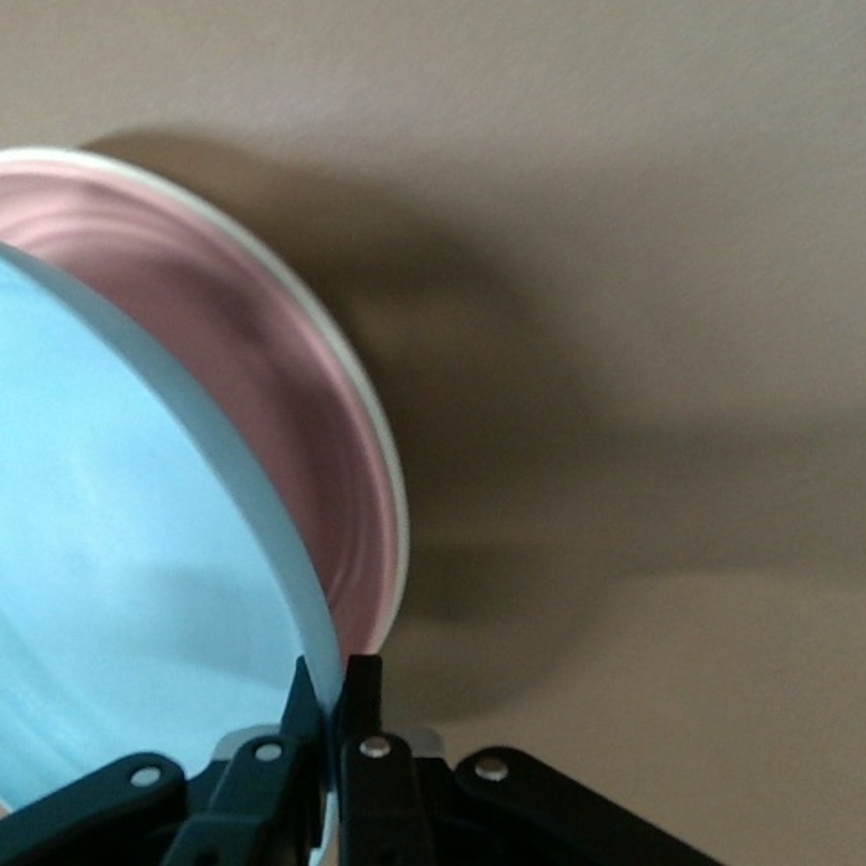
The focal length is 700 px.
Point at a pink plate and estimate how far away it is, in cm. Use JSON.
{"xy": [143, 242], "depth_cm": 19.0}
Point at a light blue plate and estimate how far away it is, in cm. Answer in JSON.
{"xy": [64, 551], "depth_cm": 19.1}
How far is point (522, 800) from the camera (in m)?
0.101
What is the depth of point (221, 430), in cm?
13.3
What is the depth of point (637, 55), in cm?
15.4
